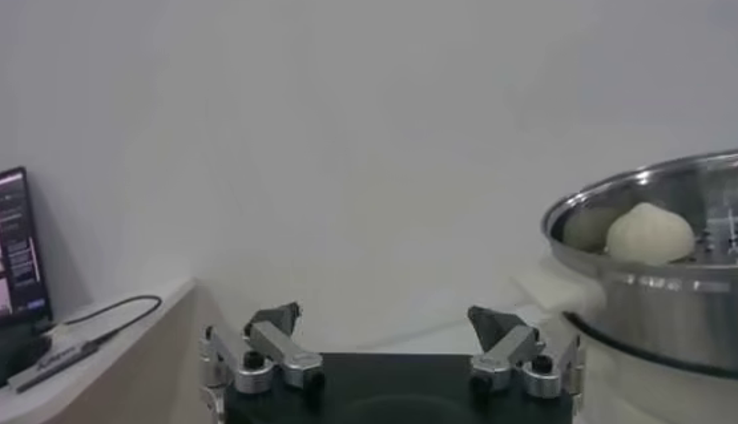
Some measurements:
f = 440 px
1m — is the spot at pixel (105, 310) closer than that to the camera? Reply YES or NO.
YES
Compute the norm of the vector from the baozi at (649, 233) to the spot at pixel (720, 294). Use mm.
Looks like 190mm.
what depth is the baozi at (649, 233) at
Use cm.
Around 42.9cm.
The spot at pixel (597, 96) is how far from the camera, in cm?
65.6cm.
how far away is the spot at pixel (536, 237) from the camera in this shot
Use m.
Around 0.700m.
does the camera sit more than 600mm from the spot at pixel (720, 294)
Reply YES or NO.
NO
